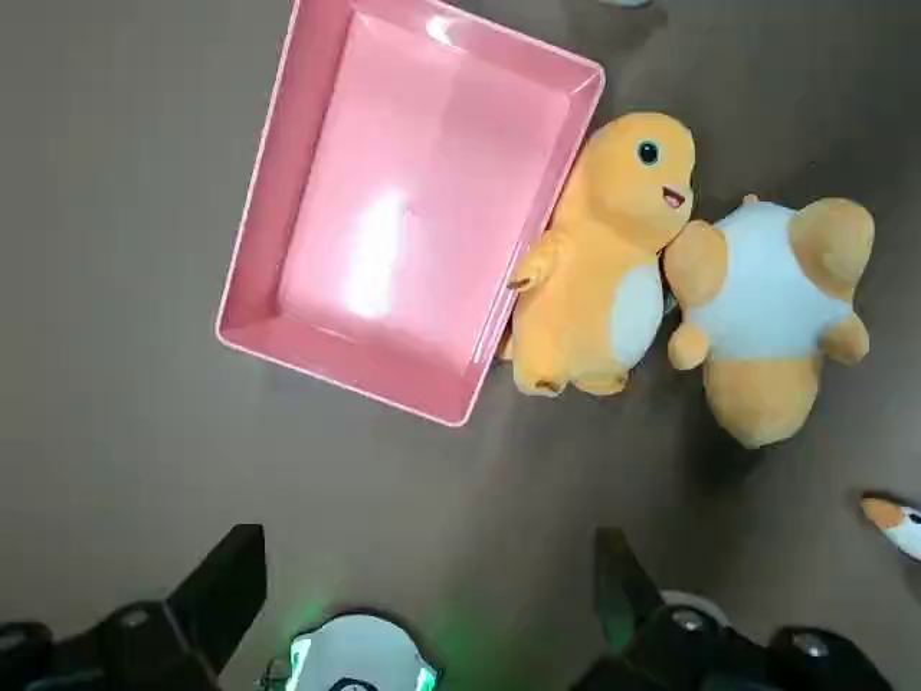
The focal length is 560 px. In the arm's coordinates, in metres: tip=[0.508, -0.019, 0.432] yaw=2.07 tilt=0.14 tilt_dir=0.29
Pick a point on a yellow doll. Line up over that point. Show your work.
Yellow doll: pixel (586, 320)
Where the gripper would land: (473, 291)
Offset right in the picture ≈ 0.092 m
Offset up in the picture ≈ -0.004 m
Picture right, in the arm's axes = (cos(yaw), sin(yaw)) = (cos(2.07), sin(2.07)) = (-0.479, 0.878)
Picture up, in the arm's axes = (-sin(yaw), cos(yaw)) = (-0.878, -0.479)
Move = offset right × picture right + offset up × picture up = 0.092 × (-0.479, 0.878) + (-0.004) × (-0.878, -0.479) = (-0.041, 0.083) m
New position = tip + move = (0.508, -0.019) + (-0.041, 0.083) = (0.467, 0.064) m
Length of the move = √((-0.041)² + 0.083²) = 0.093 m
Lined up before moving (within 0.02 m)? 0.093 ≥ 0.02, so no
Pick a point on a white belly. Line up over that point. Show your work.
White belly: pixel (638, 298)
Where the gripper would land: (473, 291)
Offset right in the picture ≈ 0.135 m
Offset up in the picture ≈ 0.012 m
Picture right, in the arm's axes = (cos(yaw), sin(yaw)) = (cos(2.07), sin(2.07)) = (-0.479, 0.878)
Picture up, in the arm's axes = (-sin(yaw), cos(yaw)) = (-0.878, -0.479)
Move = offset right × picture right + offset up × picture up = 0.135 × (-0.479, 0.878) + 0.012 × (-0.878, -0.479) = (-0.075, 0.113) m
New position = tip + move = (0.508, -0.019) + (-0.075, 0.113) = (0.433, 0.094) m
Length of the move = √((-0.075)² + 0.113²) = 0.136 m
Lined up before moving (within 0.02 m)? 0.136 ≥ 0.02, so no
